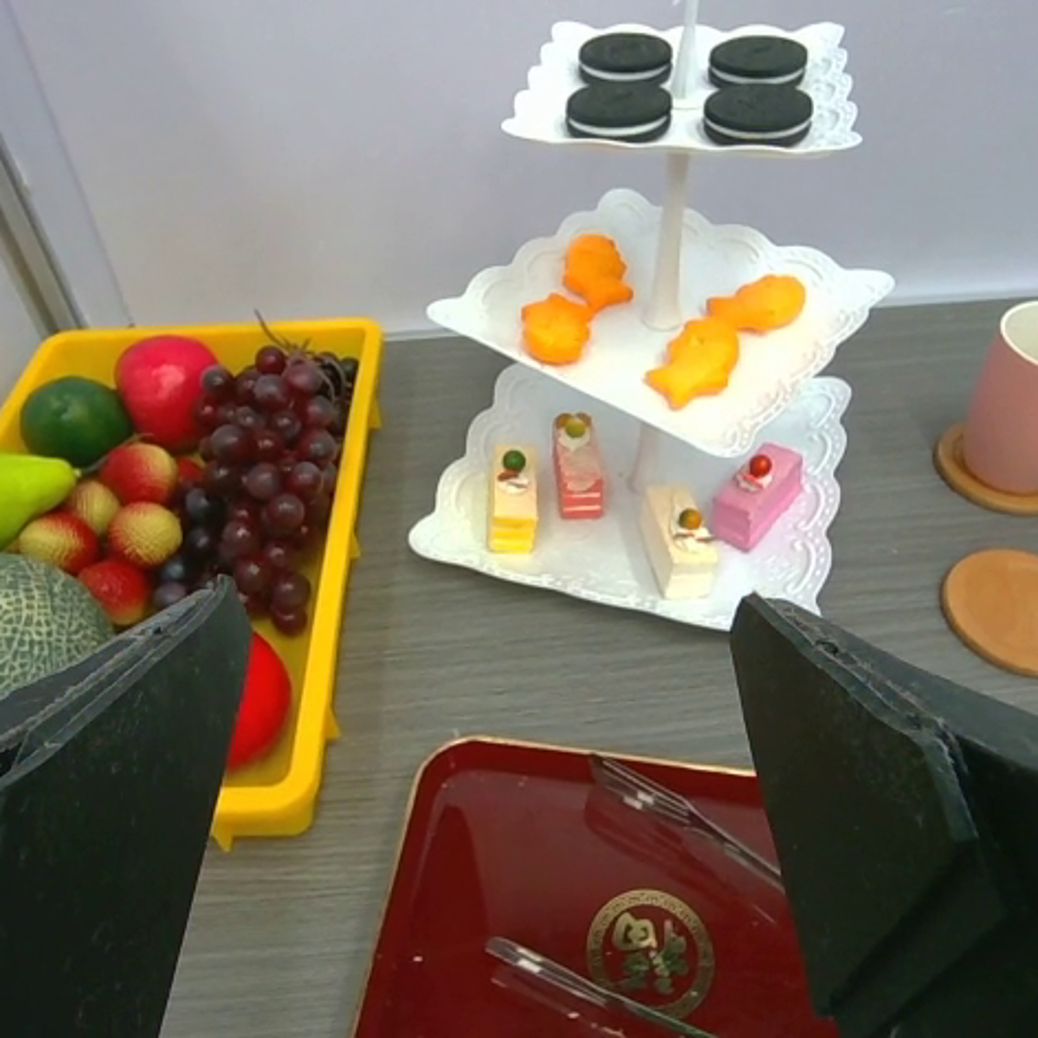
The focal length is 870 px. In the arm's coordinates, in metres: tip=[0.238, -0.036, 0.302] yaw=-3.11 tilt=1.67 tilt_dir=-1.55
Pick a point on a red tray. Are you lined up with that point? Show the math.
Red tray: pixel (520, 852)
Where the gripper would land if it went straight down: below the picture
Error right in the picture ≈ -0.001 m
Error up in the picture ≈ 0.087 m
Picture right, in the arm's axes = (cos(yaw), sin(yaw)) = (cos(-3.11), sin(-3.11)) = (-1.000, -0.032)
Picture up, in the arm's axes = (-sin(yaw), cos(yaw)) = (0.032, -1.000)
Move = error right × picture right + error up × picture up = -0.001 × (-1.000, -0.032) + 0.087 × (0.032, -1.000) = (0.004, -0.087) m
Target = tip + move = (0.238, -0.036) + (0.004, -0.087) = (0.242, -0.123) m
Length of the move = √(0.004² + (-0.087)²) = 0.087 m
Lined up (within 0.02 m)? 0.087 ≥ 0.02, so no
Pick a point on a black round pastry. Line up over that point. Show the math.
Black round pastry: pixel (768, 115)
Where the gripper would land if it went straight down: below the picture
Error right in the picture ≈ 0.113 m
Error up in the picture ≈ 0.278 m
Picture right, in the arm's axes = (cos(yaw), sin(yaw)) = (cos(-3.11), sin(-3.11)) = (-1.000, -0.032)
Picture up, in the arm's axes = (-sin(yaw), cos(yaw)) = (0.032, -1.000)
Move = error right × picture right + error up × picture up = 0.113 × (-1.000, -0.032) + 0.278 × (0.032, -1.000) = (-0.104, -0.282) m
Target = tip + move = (0.238, -0.036) + (-0.104, -0.282) = (0.134, -0.318) m
Length of the move = √((-0.104)² + (-0.282)²) = 0.301 m
Lined up before the move (within 0.02 m)? 0.301 ≥ 0.02, so no
